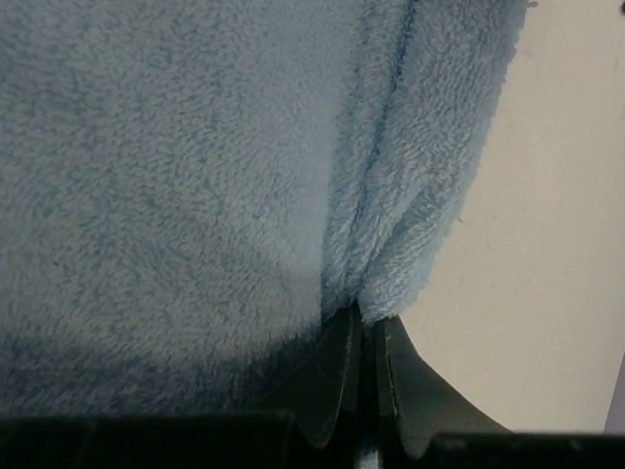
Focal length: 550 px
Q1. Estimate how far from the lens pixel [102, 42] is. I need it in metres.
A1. Approximately 0.087 m.

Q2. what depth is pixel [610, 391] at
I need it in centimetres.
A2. The camera is 47.2 cm from pixel [610, 391].

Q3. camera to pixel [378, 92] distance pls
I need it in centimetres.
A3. Depth: 13.4 cm.

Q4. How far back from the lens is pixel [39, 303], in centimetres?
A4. It's about 8.6 cm away.

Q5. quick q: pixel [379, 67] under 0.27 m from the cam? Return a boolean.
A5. True

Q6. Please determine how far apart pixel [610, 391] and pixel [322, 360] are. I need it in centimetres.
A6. Straight line: 47.4 cm.

